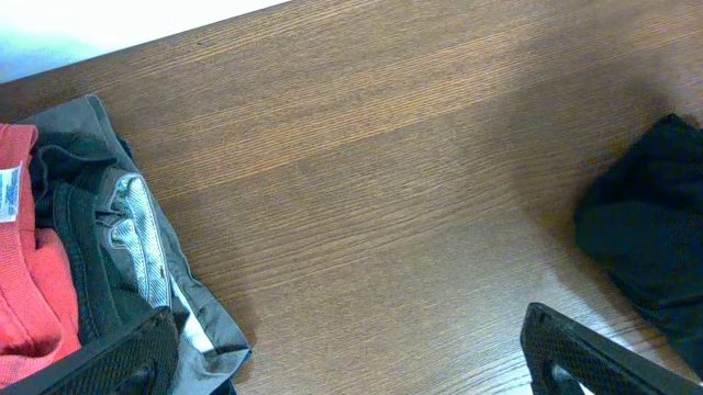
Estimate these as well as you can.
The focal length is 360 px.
From the camera's point of view, which is nearer: the spot at (82, 365) or the spot at (65, 209)?
Answer: spot at (82, 365)
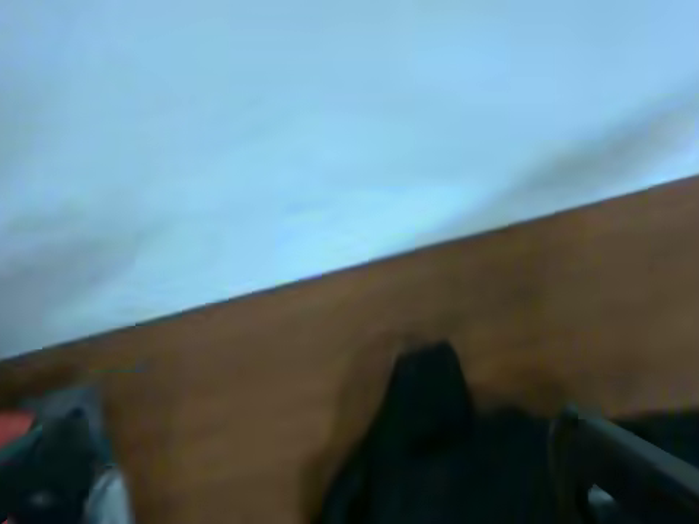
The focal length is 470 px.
From the camera's point of view, which is nearer: the spot at (169, 201) or the spot at (690, 415)?
Answer: spot at (169, 201)
